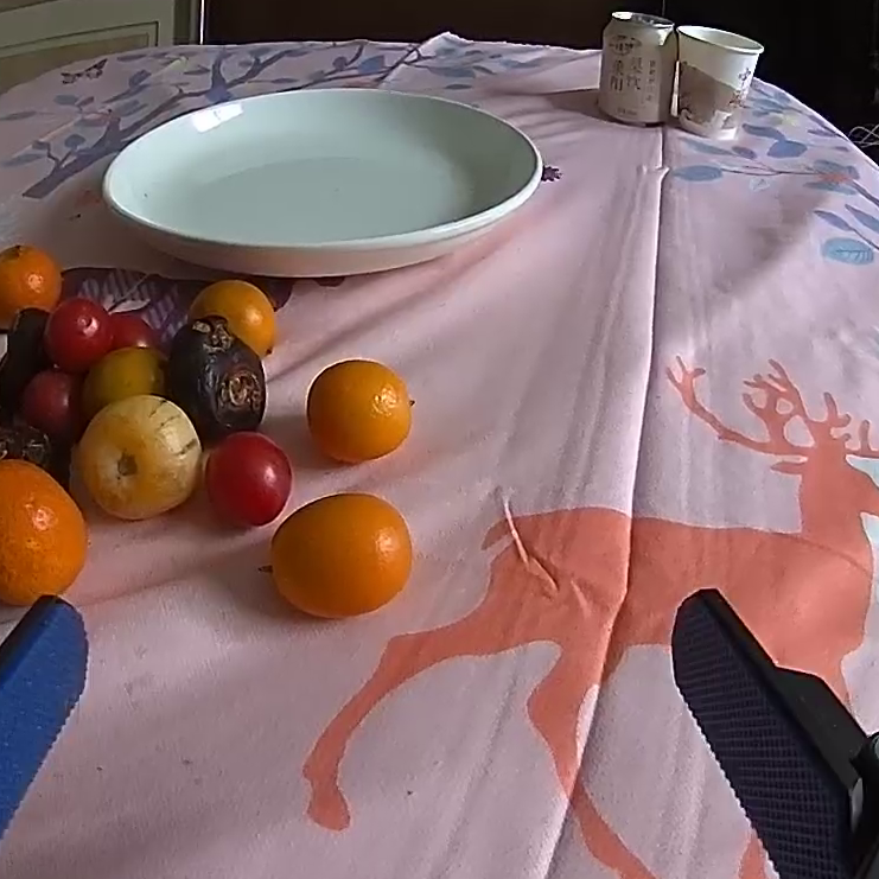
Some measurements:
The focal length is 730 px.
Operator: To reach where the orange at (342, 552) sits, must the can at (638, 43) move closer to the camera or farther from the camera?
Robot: Closer
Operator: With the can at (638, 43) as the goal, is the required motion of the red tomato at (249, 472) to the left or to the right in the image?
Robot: Right
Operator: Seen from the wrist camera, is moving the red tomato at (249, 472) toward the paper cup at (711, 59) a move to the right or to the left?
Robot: Right
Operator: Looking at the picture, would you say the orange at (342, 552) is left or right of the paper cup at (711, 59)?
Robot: Left
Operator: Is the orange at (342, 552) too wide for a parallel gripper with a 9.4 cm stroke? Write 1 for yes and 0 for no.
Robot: 0
